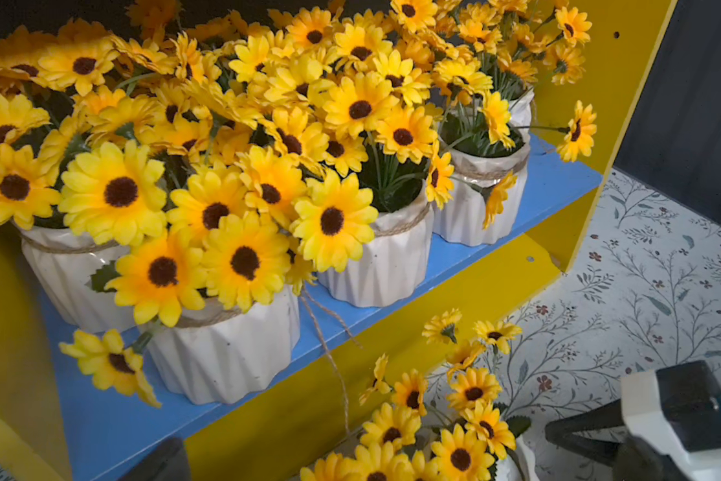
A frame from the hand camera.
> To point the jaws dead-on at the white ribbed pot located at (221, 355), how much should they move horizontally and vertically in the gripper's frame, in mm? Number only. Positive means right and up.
-96, -82
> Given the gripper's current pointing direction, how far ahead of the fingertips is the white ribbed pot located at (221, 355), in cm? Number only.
11.3
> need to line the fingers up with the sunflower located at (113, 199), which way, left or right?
left
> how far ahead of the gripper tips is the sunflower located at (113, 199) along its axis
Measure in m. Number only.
0.085
